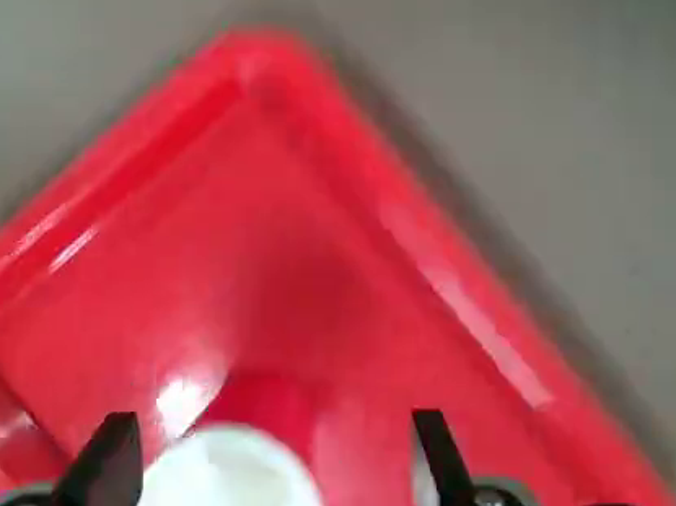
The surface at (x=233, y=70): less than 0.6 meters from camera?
yes
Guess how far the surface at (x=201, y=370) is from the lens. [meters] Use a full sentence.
In camera coordinates, the surface at (x=201, y=370) has a depth of 0.328 meters.
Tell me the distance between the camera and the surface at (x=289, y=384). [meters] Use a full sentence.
From the look of it, the surface at (x=289, y=384) is 0.322 meters from the camera.
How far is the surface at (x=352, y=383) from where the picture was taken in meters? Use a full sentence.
The distance from the camera to the surface at (x=352, y=383) is 0.326 meters.
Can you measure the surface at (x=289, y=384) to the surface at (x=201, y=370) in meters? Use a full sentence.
The direct distance between the surface at (x=289, y=384) and the surface at (x=201, y=370) works out to 0.047 meters.
